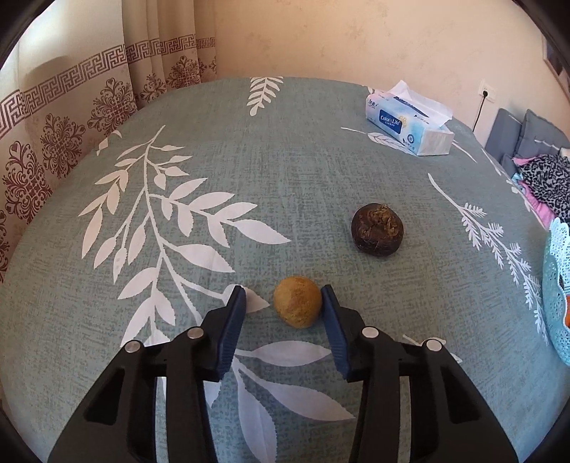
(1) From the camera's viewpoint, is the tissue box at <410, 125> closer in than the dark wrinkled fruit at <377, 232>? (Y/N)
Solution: N
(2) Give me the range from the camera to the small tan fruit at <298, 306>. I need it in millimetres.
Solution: It's roughly 103 mm from the lens.
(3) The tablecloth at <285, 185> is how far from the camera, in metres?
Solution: Around 0.187 m.
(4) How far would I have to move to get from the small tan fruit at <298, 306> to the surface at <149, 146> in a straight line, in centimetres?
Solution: That's roughly 26.1 cm.
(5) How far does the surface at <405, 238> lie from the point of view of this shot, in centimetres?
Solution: About 15.7 cm from the camera.
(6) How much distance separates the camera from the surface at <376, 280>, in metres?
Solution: It's 0.135 m away.
